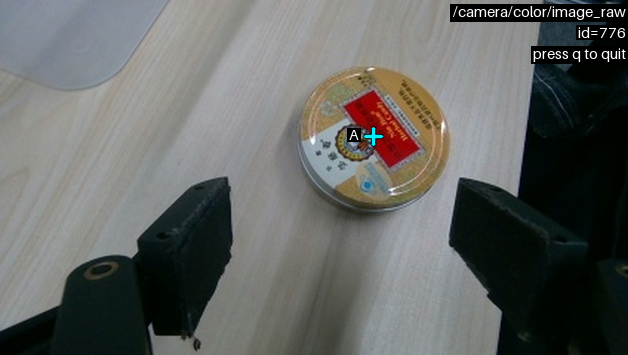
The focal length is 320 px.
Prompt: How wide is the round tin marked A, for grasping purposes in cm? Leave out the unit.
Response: 6.9

